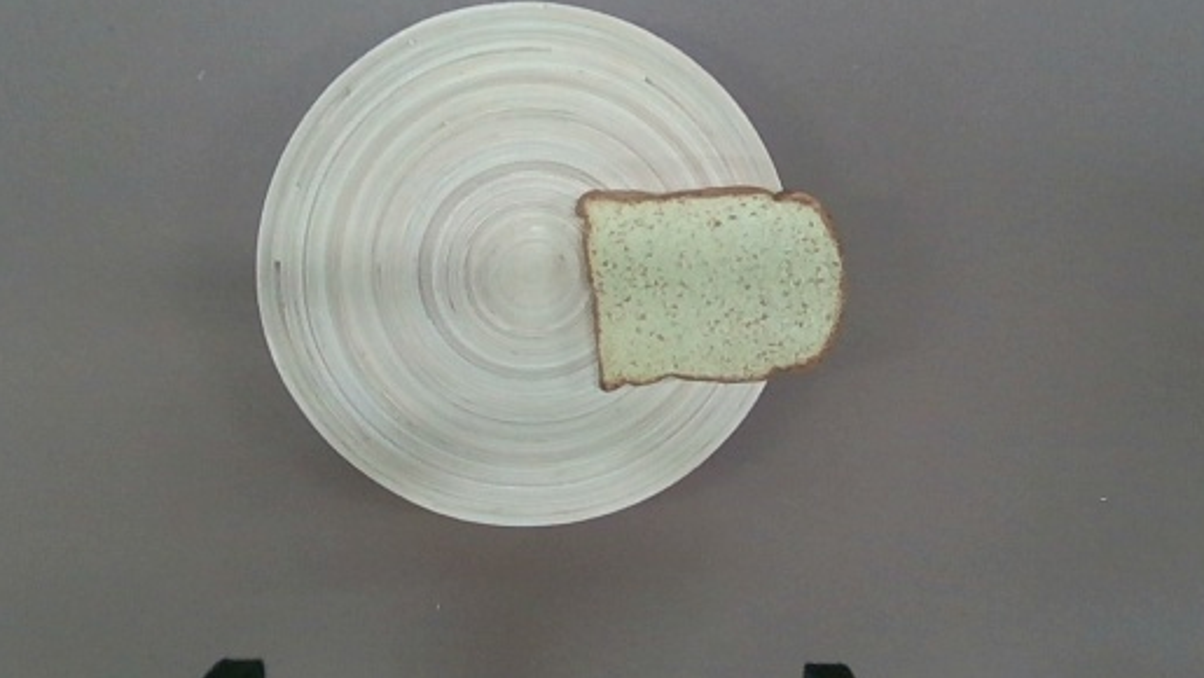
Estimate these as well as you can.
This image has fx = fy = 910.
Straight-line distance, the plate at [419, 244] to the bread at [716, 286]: 171 millimetres.
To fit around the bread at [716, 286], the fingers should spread 137 millimetres.
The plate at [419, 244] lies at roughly 521 millimetres from the camera.
